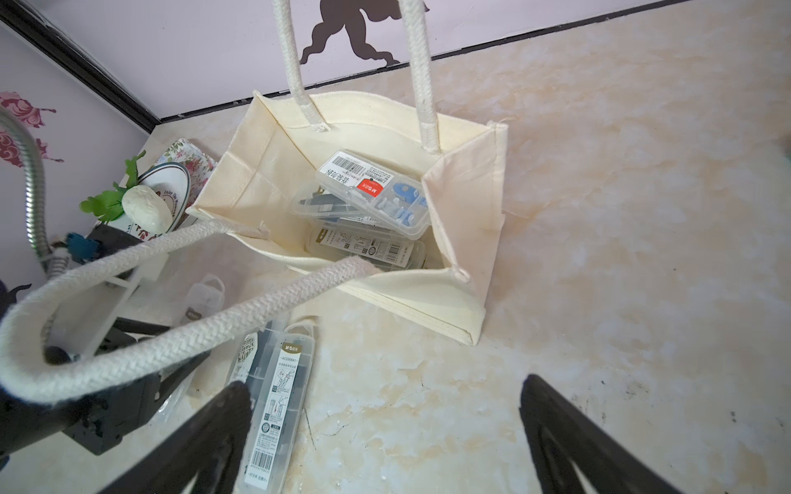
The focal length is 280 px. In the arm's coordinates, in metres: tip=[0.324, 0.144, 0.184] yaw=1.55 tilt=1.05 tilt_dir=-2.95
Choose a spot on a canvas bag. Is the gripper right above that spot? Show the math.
Canvas bag: at (295, 131)
Going straight down, the gripper lands at: (453, 410)
Offset right in the image: about -0.114 m
Offset up in the image: about 0.220 m
Image right, in the arm's axes = (cos(yaw), sin(yaw)) = (cos(1.55), sin(1.55)) = (0.021, 1.000)
Image up, in the arm's axes = (-sin(yaw), cos(yaw)) = (-1.000, 0.021)
Move = offset right * image right + offset up * image up = -0.114 * (0.021, 1.000) + 0.220 * (-1.000, 0.021) = (-0.222, -0.109) m
Goal = tip + move = (0.324, 0.144) + (-0.222, -0.109) = (0.102, 0.035) m
Length of the move = sqrt((-0.222)^2 + (-0.109)^2) = 0.247 m
Lined up (within 0.02 m)? 0.247 >= 0.02, so no
